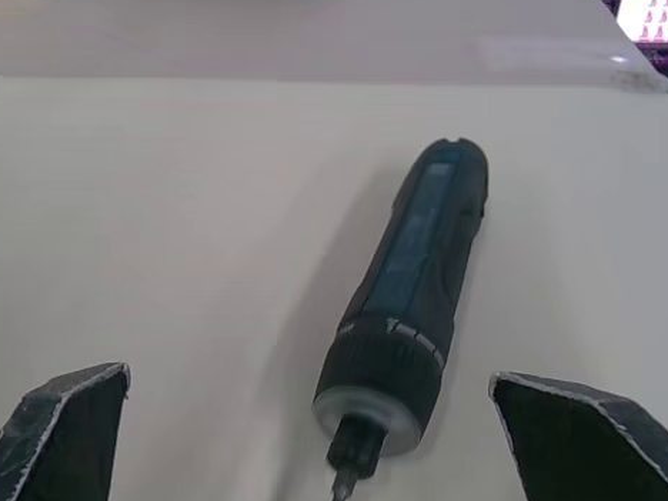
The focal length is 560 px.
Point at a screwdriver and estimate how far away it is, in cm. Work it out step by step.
Location: (406, 309)
Endpoints: (321, 369), (432, 410)
Apparent span = √((432 - 321)² + (410 - 369)²) = 118 px
True span ≈ 3.6 cm
Depth = focal length × true span / apparent span = 560 × 3.6 / 118 = 17.1 cm
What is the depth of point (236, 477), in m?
0.185
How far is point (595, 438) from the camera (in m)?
0.074
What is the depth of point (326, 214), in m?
0.277
